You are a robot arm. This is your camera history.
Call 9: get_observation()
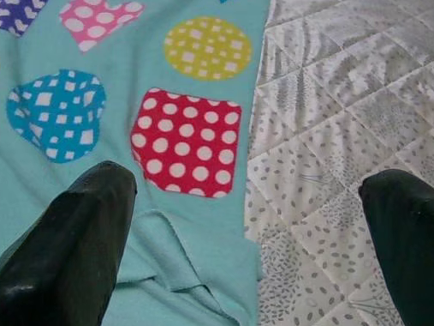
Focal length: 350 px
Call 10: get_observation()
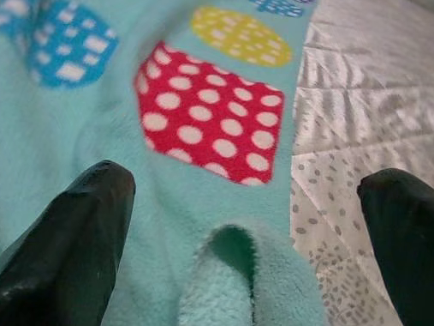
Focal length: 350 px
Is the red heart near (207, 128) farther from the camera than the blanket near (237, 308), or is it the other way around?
red heart

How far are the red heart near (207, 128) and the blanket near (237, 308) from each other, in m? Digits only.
0.164

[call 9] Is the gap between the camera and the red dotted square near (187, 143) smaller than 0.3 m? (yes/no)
no

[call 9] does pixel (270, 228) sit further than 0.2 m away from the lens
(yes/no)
yes

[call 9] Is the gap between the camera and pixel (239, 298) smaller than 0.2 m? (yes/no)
no

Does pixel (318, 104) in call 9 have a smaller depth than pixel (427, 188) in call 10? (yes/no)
no

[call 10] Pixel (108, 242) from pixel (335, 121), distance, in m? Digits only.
0.344

